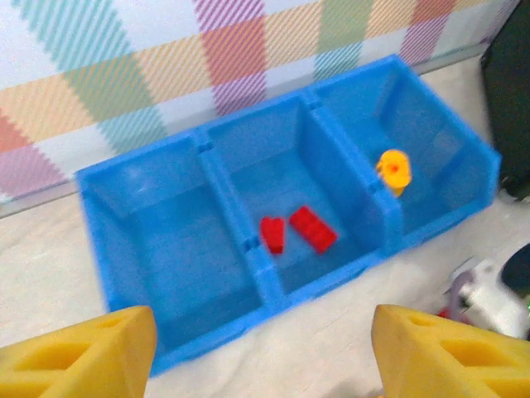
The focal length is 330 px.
tool tip to the tray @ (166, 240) ... 38 cm.
